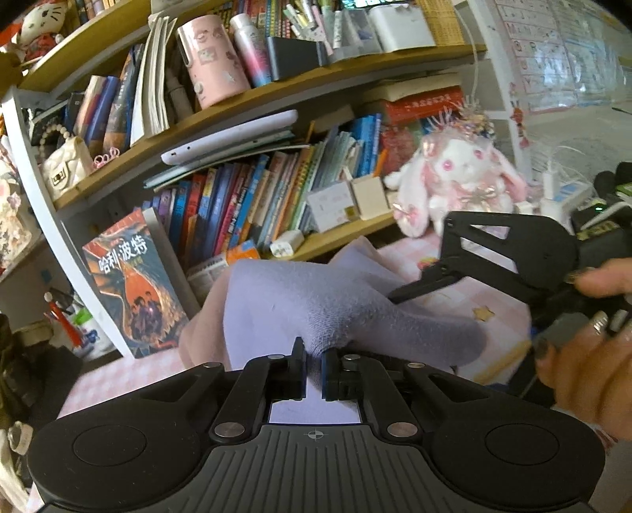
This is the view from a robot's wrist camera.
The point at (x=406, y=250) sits 18.6 inches from the camera.
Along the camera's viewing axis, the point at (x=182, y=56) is 13.2 inches out.
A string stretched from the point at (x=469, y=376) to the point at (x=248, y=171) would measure 18.1 inches.
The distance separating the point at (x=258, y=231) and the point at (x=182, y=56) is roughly 14.0 inches.
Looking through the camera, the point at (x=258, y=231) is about 21.8 inches away.
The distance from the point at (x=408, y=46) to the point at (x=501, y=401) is 21.3 inches.
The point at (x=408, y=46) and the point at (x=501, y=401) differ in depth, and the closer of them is the point at (x=501, y=401).
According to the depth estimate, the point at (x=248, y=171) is 19.4 inches from the camera.
